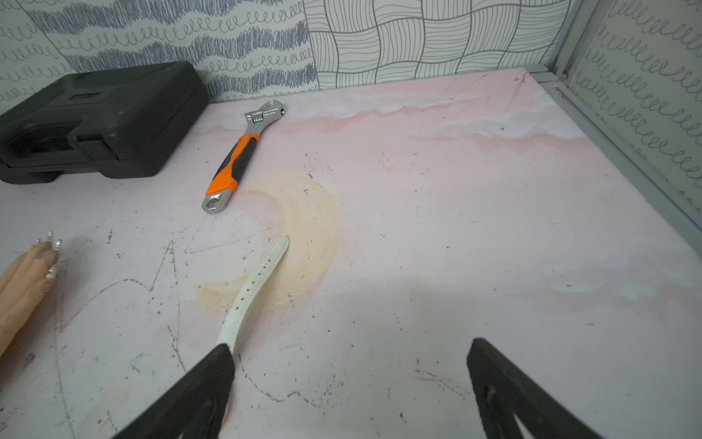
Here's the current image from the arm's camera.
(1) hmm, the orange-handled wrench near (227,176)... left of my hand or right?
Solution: Looks like left.
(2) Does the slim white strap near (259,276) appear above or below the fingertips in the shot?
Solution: In the shot, the slim white strap near (259,276) is above the fingertips.
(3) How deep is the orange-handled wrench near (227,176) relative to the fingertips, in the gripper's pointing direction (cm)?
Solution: It's 20 centimetres.
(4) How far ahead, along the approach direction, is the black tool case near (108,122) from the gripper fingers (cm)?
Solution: The black tool case near (108,122): 23 centimetres.
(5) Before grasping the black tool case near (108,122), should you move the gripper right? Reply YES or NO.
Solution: NO
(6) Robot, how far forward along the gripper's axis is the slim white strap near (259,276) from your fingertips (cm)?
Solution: 10 centimetres more.
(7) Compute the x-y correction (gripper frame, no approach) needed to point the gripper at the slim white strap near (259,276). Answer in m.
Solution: It's 0.07 metres left and 0.04 metres down.
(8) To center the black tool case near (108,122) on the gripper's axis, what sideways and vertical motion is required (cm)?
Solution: Move the gripper 28 centimetres left and 5 centimetres up.
